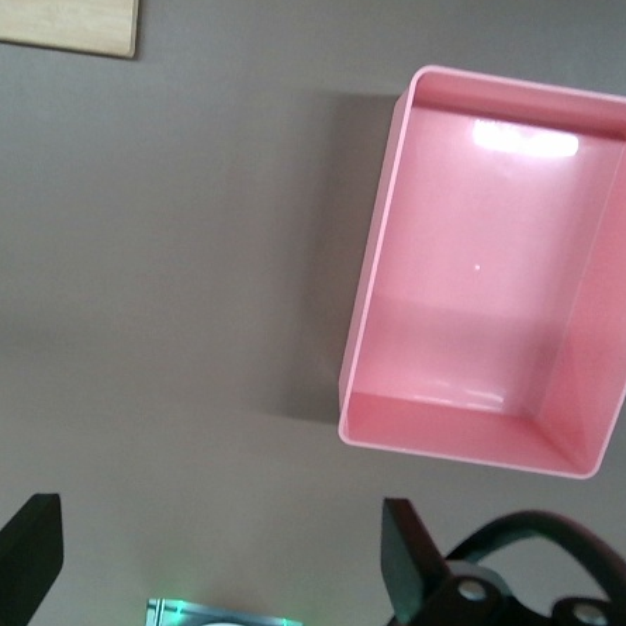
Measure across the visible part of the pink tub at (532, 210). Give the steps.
Real size ≈ 32.0 cm
Edge pixels: (485, 463), (560, 88)
Size in the image = √((560 - 485)² + (463 - 88)²) = 382 px
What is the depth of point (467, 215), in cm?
52.7
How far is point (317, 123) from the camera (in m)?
0.511
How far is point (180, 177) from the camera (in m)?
0.528
